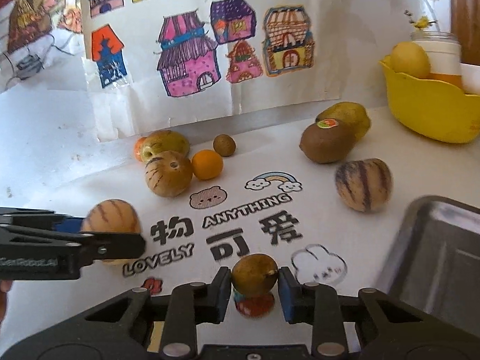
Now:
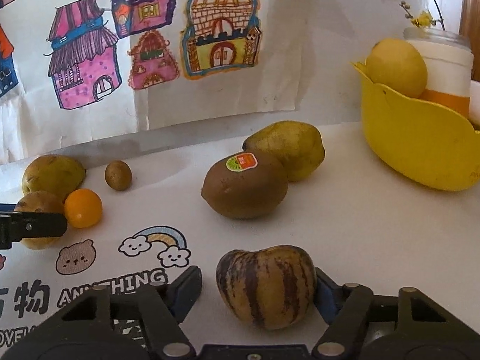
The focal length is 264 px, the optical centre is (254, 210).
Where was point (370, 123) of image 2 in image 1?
[395, 102]
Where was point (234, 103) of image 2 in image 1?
[299, 95]
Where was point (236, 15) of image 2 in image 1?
[297, 30]
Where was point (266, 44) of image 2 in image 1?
[318, 51]
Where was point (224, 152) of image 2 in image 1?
[298, 129]
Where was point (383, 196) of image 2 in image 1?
[413, 149]
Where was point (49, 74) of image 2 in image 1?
[158, 69]
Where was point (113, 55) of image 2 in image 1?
[213, 57]
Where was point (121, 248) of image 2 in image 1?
[247, 187]
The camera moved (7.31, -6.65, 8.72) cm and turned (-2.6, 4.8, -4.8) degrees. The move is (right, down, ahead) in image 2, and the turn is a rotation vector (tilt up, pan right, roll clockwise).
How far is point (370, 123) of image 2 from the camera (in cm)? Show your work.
Match in image 1: (395, 102)
Lens distortion: too large to triangulate
Depth ≈ 25.3 cm
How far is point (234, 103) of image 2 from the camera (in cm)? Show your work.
Match in image 1: (299, 95)
Lens distortion: too large to triangulate
Depth ≈ 27.0 cm
